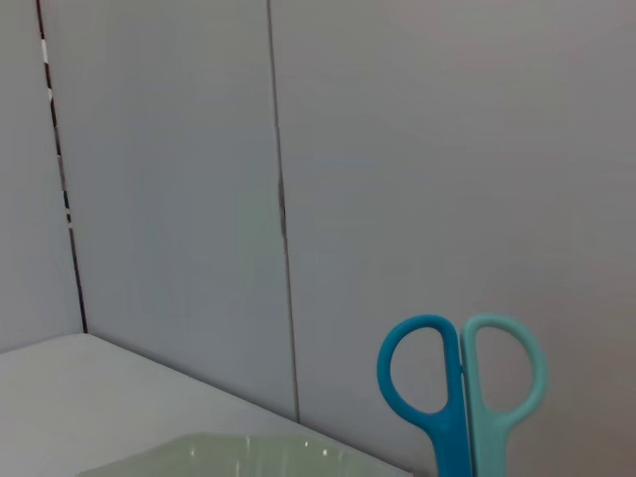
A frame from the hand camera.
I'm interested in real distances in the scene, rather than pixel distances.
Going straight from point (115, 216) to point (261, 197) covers 25.3 centimetres.
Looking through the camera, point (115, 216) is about 66.2 centimetres away.
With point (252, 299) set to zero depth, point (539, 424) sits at -16.9 centimetres.
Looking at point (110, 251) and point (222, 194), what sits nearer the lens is point (222, 194).
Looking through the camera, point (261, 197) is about 48.3 centimetres away.
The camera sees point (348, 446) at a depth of 46.8 centimetres.
